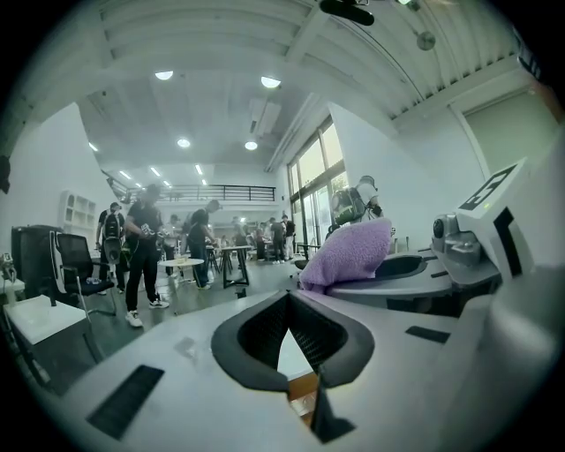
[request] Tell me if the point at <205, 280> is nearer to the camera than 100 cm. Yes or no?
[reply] no
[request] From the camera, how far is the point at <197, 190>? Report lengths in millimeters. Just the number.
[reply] 4814
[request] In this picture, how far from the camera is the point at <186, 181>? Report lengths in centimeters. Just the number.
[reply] 453.0
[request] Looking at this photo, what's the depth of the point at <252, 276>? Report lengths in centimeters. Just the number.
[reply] 281.1
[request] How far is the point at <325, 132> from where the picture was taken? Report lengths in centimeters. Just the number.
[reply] 343.5
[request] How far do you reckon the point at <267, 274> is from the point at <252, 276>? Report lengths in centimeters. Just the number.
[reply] 36.0
